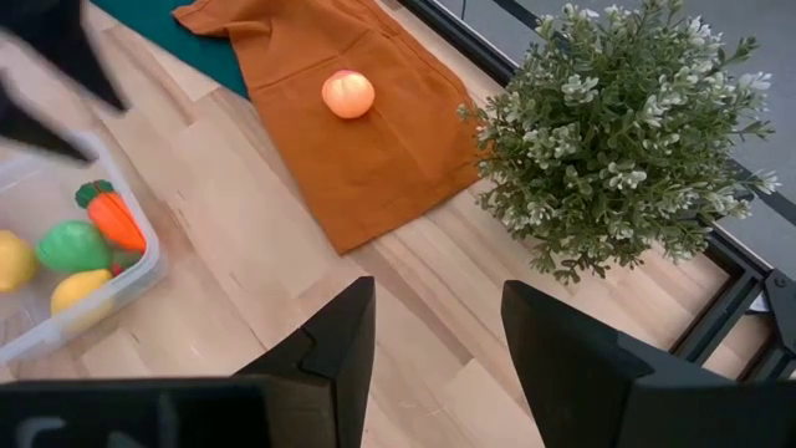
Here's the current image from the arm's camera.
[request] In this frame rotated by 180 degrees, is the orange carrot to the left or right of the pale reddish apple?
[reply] right
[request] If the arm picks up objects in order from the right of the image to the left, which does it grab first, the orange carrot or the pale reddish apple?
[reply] the pale reddish apple
